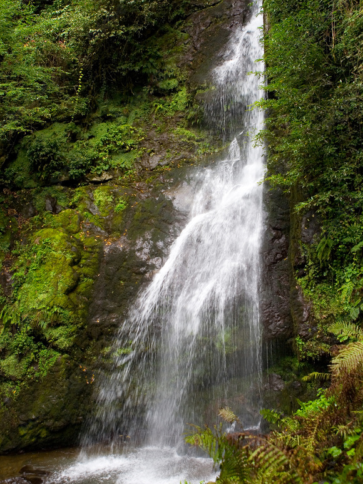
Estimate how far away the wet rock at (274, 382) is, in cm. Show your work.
Endpoints: (263, 382), (285, 382)
Actual span ~ 34.6 cm
Span in pixels = 285 - 263 = 22 px
Focal length ~ 350 px
Depth = focal length * actual span / span in pixels = 350 * 34.6 / 22 = 550.5 cm
